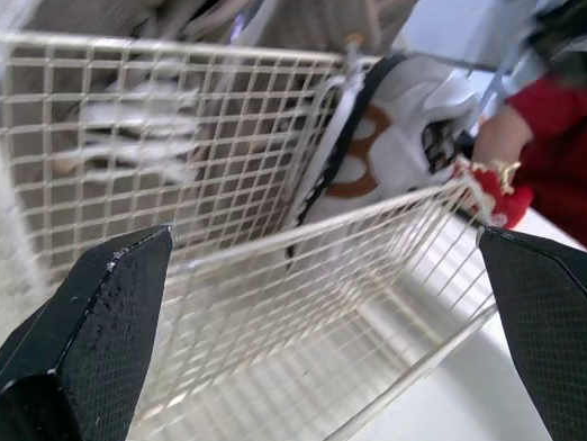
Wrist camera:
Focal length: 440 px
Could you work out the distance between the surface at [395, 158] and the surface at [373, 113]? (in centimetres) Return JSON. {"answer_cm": 3}
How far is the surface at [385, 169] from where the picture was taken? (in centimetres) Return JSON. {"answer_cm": 24}
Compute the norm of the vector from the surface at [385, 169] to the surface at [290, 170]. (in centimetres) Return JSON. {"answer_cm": 7}
